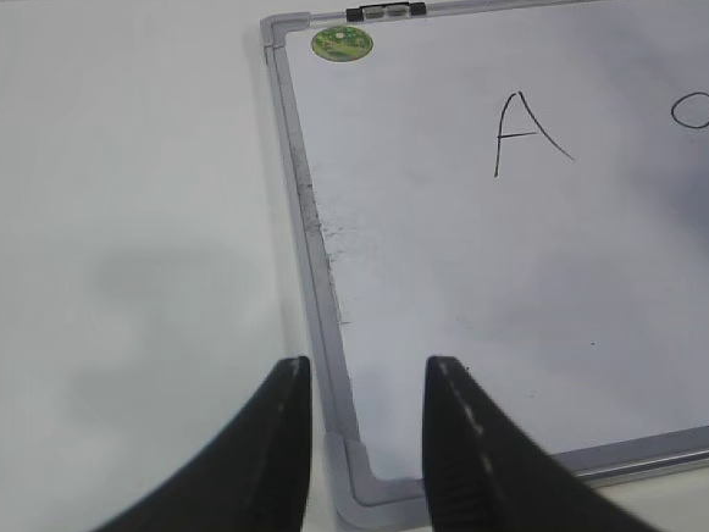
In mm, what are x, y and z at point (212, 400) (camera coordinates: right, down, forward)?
(-77, 73, 331)

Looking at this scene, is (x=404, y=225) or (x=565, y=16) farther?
(x=565, y=16)

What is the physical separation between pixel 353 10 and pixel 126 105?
0.740 ft

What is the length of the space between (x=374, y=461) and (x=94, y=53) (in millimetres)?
423

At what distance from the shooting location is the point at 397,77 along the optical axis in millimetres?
500

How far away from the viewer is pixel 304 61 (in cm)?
51.1

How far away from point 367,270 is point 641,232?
0.607ft

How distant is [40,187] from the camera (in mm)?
423

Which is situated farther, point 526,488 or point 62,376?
point 62,376

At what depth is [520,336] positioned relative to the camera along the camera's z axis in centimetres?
35.3

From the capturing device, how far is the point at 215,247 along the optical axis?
15.50 inches

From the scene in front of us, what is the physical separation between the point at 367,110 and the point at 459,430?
411mm

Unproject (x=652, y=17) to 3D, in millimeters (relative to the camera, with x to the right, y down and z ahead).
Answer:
(279, -233, 557)

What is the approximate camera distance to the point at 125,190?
1.383 ft

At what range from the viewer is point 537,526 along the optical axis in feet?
0.219

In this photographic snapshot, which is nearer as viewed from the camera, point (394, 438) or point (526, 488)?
point (526, 488)

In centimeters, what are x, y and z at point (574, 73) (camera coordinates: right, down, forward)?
(18.6, -16.3, 50.4)

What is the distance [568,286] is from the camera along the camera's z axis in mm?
374

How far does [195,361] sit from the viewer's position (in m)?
0.344

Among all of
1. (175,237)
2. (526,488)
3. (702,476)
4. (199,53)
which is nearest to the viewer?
(526,488)

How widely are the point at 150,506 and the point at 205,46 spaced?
0.517 metres

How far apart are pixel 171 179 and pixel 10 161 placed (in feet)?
0.391

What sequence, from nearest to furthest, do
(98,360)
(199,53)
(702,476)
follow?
1. (702,476)
2. (98,360)
3. (199,53)
